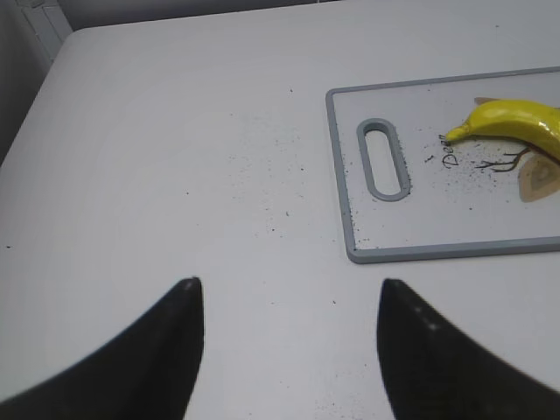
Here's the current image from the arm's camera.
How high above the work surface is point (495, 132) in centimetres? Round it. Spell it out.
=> Two centimetres.
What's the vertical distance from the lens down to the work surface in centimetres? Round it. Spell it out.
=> Thirty-three centimetres.
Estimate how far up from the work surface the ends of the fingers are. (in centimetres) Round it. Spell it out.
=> Twenty-two centimetres.
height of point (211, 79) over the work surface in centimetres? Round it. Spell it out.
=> Zero centimetres.
